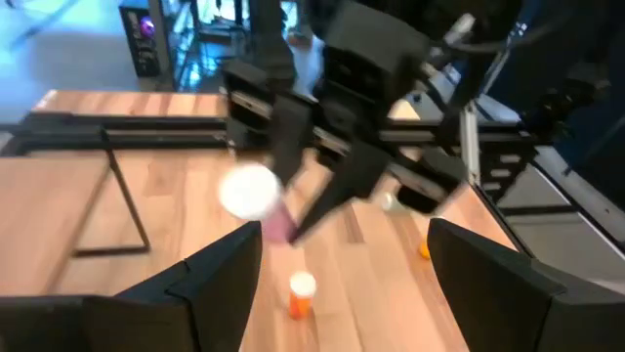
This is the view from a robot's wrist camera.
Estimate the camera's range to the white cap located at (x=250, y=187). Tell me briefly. Maybe 140 millimeters.
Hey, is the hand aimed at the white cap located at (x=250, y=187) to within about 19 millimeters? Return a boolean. false
